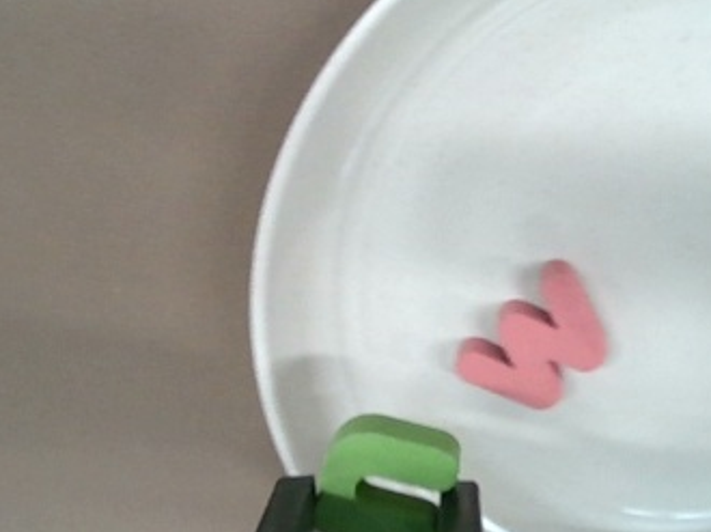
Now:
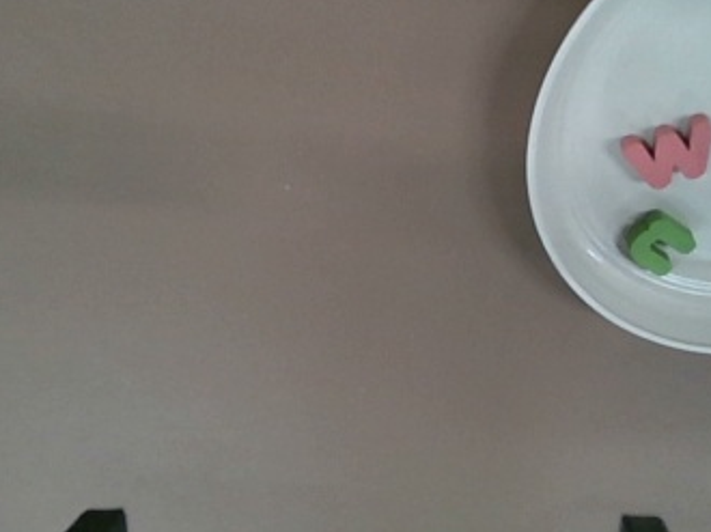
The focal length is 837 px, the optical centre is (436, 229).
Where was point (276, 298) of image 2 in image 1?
out of view
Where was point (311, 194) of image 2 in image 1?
out of view
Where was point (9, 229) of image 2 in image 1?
out of view
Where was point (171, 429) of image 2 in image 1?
out of view
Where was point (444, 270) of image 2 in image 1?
[160, 500]
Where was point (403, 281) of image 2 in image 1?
[93, 511]
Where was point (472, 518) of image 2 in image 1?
out of view
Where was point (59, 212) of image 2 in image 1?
out of view
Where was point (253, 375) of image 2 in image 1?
out of view
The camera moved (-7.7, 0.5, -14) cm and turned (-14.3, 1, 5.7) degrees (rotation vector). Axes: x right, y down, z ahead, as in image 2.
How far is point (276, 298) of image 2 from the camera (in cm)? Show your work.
Match in image 1: out of view, so can't triangulate
Depth by eye ≈ 38.1 cm
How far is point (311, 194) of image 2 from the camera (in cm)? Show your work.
Match in image 1: out of view, so can't triangulate
Depth by eye ≈ 35.2 cm
